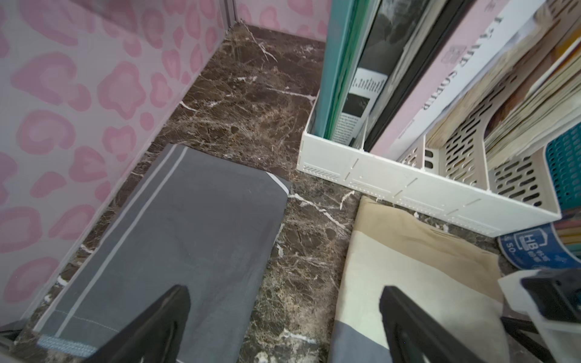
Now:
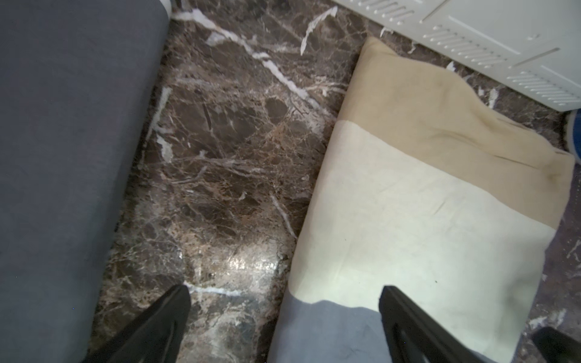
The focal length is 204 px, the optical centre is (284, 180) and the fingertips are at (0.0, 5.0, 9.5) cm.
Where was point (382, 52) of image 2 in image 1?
[369, 202]
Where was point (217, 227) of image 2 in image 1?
[303, 294]
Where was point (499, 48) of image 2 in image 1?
[433, 208]
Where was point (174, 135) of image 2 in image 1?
[284, 244]
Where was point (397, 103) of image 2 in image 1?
[380, 223]
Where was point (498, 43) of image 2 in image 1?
[431, 206]
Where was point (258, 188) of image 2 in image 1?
[324, 273]
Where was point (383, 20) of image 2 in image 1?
[376, 195]
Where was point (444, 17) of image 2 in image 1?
[402, 196]
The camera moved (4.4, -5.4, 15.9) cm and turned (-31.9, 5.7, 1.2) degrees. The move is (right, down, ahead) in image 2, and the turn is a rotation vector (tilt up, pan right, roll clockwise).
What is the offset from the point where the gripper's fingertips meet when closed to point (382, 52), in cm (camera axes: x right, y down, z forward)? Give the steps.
In image 1: (369, 202)
Lens distortion: small, but non-square pixels can throw off triangulation
Depth: about 14.4 cm
Right of the camera: about 6.9 cm
Down from the camera: about -8.5 cm
From the fingertips = (right, down, depth) - fingertips = (6.9, -8.5, 14.4) - (0.0, 5.0, 9.5) = (6.9, -13.5, 4.9) cm
Would closing now pinch that exact spot? no
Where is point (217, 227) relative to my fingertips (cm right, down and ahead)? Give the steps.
In image 1: (303, 294)
Lens distortion: small
Without the rotation = (303, 294) rotated by (31.9, -5.7, -1.2) degrees = (282, 170)
Shift in x = 282 - 217 = 65 px
Pixels from centre = 282 - 284 = -2 px
Depth = (focal length * move right - pixels from centre * move ahead) / shift = (204 * 4.4 - (-2) * 15.9) / 65 = (897.6 - (-31.8)) / 65 = 929.4 / 65 = 14.3 cm
Right of the camera: about -4.7 cm
Down from the camera: about 3.0 cm
From the fingertips = (right, down, depth) - fingertips = (-4.7, 3.0, 14.3) - (0.0, 5.0, 9.5) = (-4.7, -2.0, 4.8) cm
Would closing now pinch that exact spot? no
